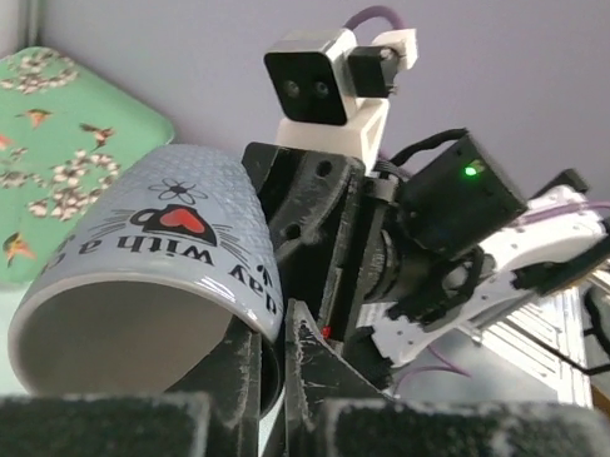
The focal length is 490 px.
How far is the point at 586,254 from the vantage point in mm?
487

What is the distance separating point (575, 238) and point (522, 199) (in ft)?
0.733

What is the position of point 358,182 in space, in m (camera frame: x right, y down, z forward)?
(0.024, -0.021, 0.228)

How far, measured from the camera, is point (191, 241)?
0.117 m

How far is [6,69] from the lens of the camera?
0.835m

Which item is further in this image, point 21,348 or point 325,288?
point 325,288

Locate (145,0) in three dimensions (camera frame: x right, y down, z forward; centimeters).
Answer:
(-26.0, -37.2, 80.2)

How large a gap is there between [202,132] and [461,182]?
0.736 metres

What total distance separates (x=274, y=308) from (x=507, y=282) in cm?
49.1

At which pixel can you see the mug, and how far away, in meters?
[147,243], 0.112 meters

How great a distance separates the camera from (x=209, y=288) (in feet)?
0.352

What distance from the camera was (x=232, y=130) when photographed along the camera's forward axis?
0.907 meters

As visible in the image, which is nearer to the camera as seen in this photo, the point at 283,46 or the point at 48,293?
the point at 48,293

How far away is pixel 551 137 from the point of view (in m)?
0.759

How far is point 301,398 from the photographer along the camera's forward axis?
0.076 m

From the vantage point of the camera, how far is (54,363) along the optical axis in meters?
0.132

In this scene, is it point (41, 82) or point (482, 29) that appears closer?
point (482, 29)

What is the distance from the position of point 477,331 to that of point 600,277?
574mm
